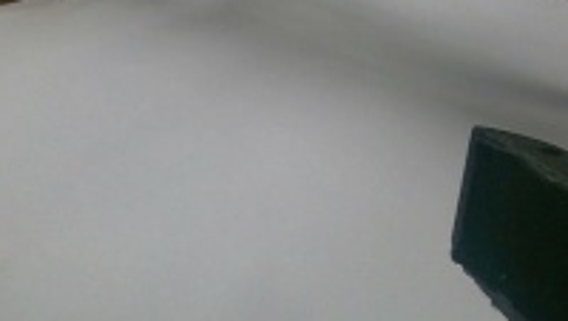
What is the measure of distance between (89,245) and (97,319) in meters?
0.031

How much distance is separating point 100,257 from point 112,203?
28 mm

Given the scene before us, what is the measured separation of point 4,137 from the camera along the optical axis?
0.797 ft

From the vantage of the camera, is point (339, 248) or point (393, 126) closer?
point (339, 248)

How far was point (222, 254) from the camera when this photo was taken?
230 millimetres

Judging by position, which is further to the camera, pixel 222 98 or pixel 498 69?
pixel 498 69

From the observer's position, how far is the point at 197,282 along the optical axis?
0.216 m

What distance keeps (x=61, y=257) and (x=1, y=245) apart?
21mm

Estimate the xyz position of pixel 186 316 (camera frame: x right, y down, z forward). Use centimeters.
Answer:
(-3.3, 5.1, 20.4)

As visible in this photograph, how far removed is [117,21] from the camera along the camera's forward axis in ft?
1.127

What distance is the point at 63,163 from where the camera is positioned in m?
0.241

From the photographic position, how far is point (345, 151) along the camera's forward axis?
0.993 ft

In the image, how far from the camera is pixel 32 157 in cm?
23.9

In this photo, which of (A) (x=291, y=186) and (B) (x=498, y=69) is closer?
(A) (x=291, y=186)

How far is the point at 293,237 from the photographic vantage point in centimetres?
24.8

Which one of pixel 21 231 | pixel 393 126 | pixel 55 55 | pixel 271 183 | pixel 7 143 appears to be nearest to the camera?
pixel 21 231

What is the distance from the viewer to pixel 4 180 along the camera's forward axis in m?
0.225

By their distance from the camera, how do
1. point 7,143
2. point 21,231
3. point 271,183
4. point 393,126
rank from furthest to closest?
point 393,126, point 271,183, point 7,143, point 21,231

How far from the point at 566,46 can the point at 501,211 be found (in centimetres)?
41.6

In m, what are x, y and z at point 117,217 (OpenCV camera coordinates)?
(-0.063, 0.022, 0.228)

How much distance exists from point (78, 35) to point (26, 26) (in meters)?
0.028

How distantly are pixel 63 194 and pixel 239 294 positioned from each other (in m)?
0.077

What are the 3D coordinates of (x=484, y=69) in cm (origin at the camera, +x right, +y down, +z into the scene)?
(12.1, -5.7, 41.2)
